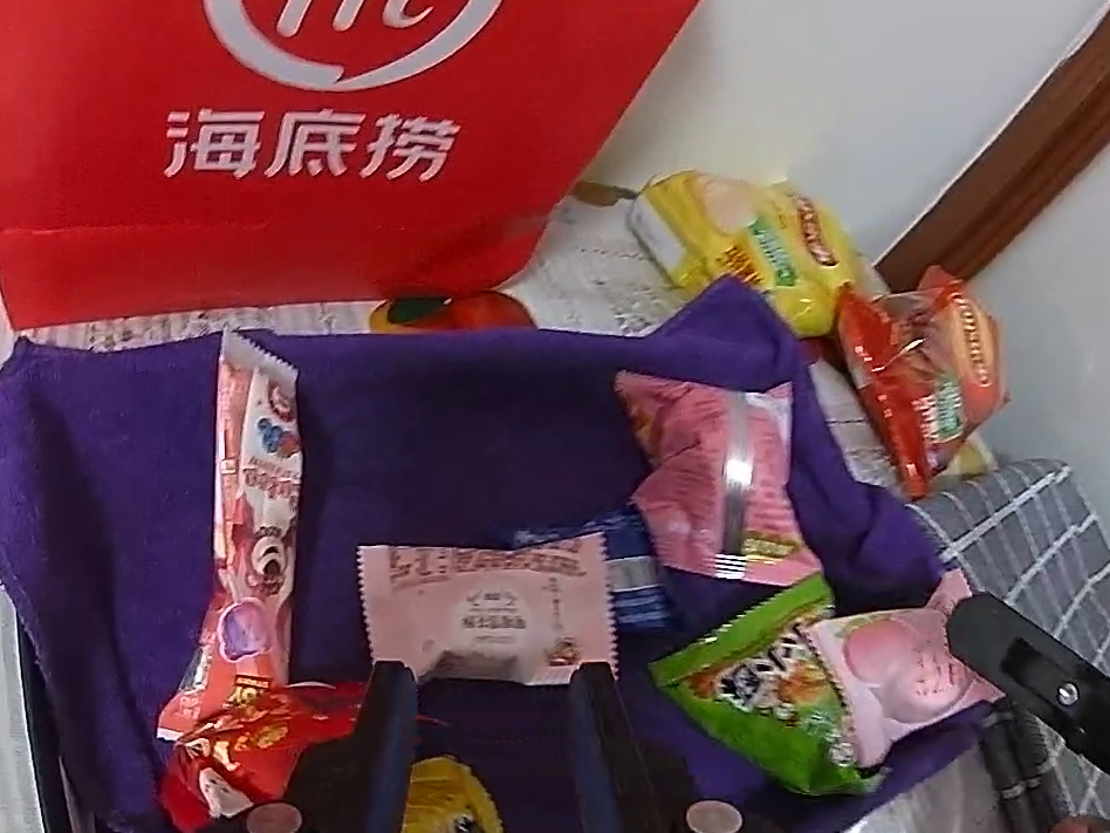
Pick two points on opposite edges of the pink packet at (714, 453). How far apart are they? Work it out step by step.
Real size ≈ 7.5 cm
Edges: (704, 384), (733, 578)
Apparent size = √((733 - 704)² + (578 - 384)²) = 196 px
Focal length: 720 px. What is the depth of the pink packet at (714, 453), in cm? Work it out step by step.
Depth = focal length · real size / apparent size = 720 · 7.5 / 196 = 27.6 cm
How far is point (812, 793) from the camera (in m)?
0.216
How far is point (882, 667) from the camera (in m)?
0.232
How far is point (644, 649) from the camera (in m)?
0.253
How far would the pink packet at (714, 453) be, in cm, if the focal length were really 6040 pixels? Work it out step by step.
Depth = focal length · real size / apparent size = 6040 · 7.5 / 196 = 231.1 cm
